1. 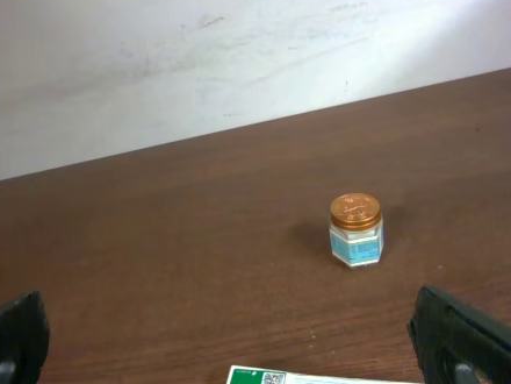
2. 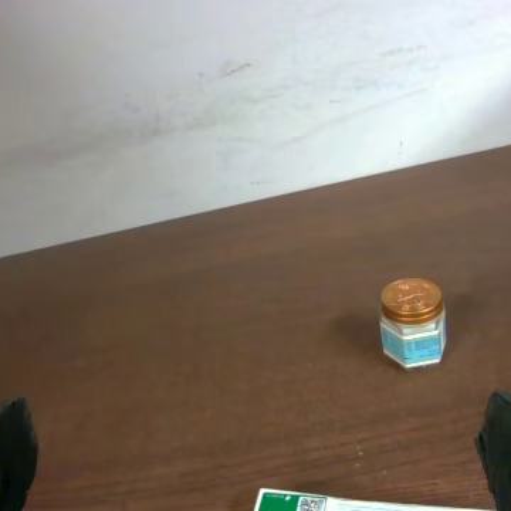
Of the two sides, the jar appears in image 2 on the right.
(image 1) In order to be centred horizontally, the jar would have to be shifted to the left.
